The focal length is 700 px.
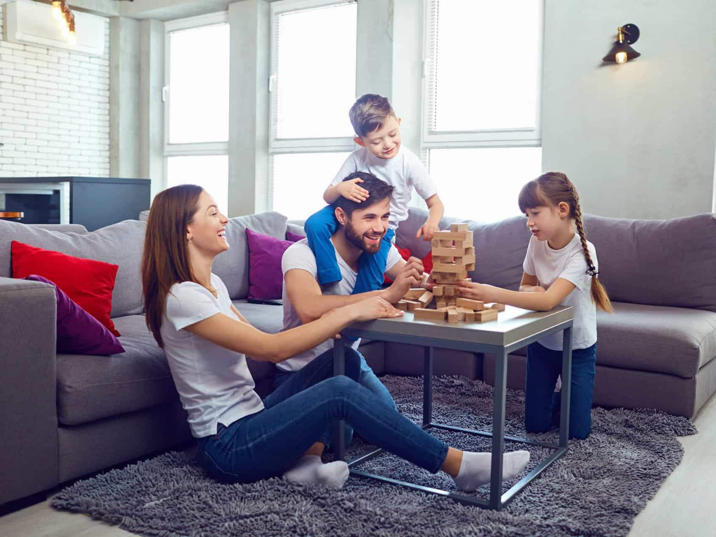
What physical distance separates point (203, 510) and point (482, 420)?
129 centimetres

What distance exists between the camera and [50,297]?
205 centimetres

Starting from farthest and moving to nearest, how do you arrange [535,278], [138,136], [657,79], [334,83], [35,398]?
1. [138,136]
2. [334,83]
3. [657,79]
4. [535,278]
5. [35,398]

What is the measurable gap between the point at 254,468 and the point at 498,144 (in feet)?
11.4

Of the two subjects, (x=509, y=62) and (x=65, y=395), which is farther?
(x=509, y=62)

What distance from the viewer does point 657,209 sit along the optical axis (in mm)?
4220

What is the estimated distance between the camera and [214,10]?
6.45m

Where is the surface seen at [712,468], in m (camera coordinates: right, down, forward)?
(1.23, 0.69, 2.41)

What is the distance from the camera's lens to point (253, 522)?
185cm

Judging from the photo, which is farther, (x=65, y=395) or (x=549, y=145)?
(x=549, y=145)

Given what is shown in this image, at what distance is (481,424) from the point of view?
9.14 ft

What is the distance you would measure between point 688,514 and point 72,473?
6.00ft

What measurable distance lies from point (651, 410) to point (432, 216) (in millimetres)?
1302

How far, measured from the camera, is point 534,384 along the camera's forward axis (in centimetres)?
270

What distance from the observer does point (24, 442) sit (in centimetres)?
199

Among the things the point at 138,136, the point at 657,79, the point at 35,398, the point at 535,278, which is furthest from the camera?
the point at 138,136

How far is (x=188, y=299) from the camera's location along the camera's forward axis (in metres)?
1.95

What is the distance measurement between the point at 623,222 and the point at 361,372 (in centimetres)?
212

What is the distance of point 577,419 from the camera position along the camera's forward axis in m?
2.63

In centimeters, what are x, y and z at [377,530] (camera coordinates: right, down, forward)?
(5, 68, 181)

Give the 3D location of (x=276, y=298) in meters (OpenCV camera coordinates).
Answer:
(-0.43, 0.16, 3.68)

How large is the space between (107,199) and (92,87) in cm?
211

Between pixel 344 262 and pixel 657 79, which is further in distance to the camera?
pixel 657 79
